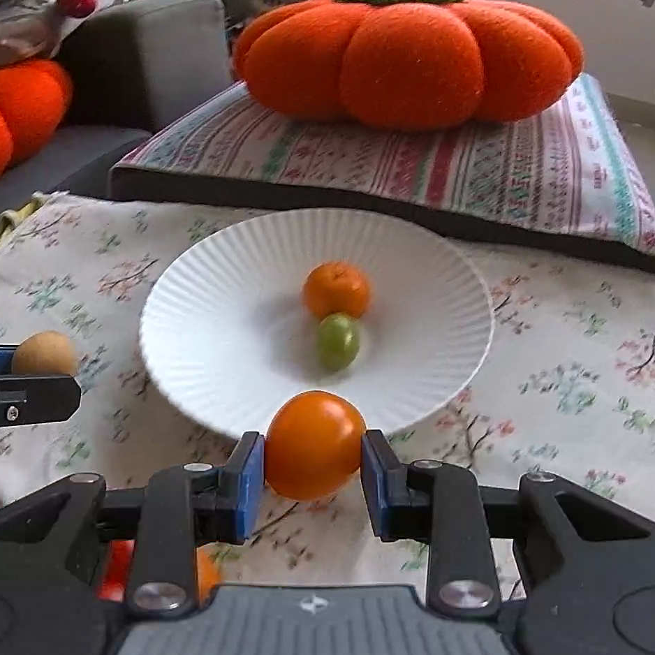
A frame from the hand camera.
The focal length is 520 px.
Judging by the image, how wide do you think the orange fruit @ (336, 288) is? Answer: ~4.3 centimetres
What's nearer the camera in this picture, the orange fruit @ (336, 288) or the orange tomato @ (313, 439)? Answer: the orange tomato
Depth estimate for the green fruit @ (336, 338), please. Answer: ~30.7 centimetres
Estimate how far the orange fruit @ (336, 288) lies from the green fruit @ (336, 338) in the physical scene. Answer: ~3.4 centimetres
